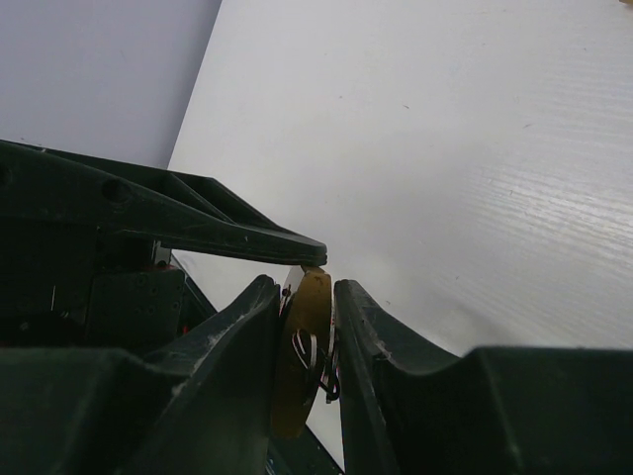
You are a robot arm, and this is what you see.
Now determine: point <436, 216> or point <90, 55>, which is farther from the camera? Format: JSON
Answer: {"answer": "point <90, 55>"}
is the camera less than 26cm away from point <206, 154>
Format: JSON
Answer: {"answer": false}
What is the distance between the camera and point <19, 95> (centimetres)? Round it. Format: JSON
Answer: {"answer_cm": 59}
What distance is point <129, 148> from the camera at (centimetres)? Round it. Format: JSON
Answer: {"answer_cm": 72}
Camera-to-point <101, 329> range (centimetres)? Round it. Format: JSON
Answer: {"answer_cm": 16}
